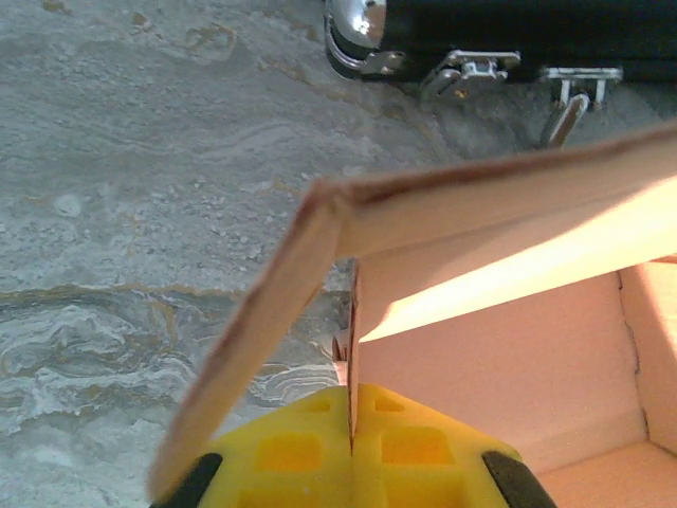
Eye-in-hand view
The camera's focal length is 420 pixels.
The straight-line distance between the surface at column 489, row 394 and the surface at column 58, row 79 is 9 inches.
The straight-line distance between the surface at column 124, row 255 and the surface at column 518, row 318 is 7 inches.
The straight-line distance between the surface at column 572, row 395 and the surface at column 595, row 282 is 2 inches.
